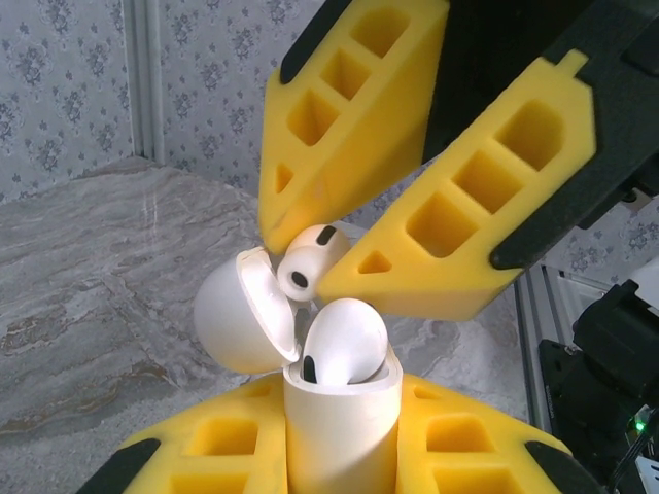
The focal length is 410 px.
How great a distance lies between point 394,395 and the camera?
6.7 centimetres

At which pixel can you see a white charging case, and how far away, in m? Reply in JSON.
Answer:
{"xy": [335, 411], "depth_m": 0.063}

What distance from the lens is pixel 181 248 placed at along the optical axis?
21.19 inches

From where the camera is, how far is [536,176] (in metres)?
0.071

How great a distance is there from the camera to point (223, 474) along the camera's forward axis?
0.181 ft

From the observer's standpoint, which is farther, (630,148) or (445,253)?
(445,253)

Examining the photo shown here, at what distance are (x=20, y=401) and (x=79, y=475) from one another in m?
0.089

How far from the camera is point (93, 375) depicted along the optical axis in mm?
356

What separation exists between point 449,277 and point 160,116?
2.726 ft

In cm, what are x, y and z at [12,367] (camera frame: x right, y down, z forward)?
(-28.0, 10.5, 34.7)

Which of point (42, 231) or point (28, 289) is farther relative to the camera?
point (42, 231)

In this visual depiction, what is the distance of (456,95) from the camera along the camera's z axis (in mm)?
114

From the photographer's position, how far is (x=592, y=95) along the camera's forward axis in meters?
0.069

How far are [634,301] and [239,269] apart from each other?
383 millimetres

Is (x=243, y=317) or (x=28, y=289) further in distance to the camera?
(x=28, y=289)

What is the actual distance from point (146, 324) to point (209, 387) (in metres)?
0.105

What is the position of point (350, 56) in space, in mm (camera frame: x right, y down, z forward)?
(3, -42, 87)

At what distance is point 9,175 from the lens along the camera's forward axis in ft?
1.873
